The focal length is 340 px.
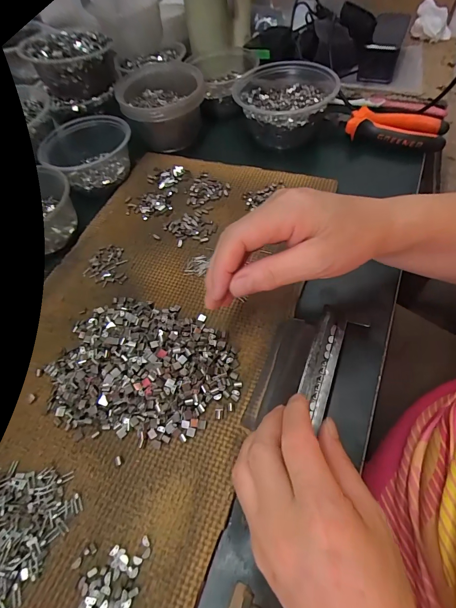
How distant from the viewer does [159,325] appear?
293 millimetres

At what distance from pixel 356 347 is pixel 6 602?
0.995 ft

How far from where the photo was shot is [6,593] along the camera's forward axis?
0.212m

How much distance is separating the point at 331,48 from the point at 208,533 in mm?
614

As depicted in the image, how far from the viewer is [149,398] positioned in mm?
266

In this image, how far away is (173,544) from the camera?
221mm

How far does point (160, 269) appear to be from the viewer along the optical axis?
0.356 m

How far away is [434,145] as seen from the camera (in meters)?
0.423

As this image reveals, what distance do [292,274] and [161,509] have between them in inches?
7.27

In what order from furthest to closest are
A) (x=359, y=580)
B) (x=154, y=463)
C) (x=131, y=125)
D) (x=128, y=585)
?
1. (x=131, y=125)
2. (x=154, y=463)
3. (x=128, y=585)
4. (x=359, y=580)

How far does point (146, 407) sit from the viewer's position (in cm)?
26.4

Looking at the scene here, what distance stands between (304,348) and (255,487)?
0.426ft

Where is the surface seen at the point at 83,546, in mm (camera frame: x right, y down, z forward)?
(-96, 162, 224)

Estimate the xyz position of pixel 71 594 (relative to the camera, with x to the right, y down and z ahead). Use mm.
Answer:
(-98, 182, 210)

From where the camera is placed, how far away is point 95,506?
239 millimetres

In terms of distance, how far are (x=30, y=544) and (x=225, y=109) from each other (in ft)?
1.760

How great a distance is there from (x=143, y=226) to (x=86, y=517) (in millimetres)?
288

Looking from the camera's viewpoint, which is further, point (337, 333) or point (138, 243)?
point (138, 243)

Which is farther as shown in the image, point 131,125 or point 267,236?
point 131,125

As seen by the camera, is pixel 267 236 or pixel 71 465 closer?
pixel 267 236

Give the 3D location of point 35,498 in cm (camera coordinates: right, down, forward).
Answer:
(-13.9, 14.0, 24.3)

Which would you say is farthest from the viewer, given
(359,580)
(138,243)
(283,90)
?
(283,90)

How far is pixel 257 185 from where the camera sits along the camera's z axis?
41.0 centimetres
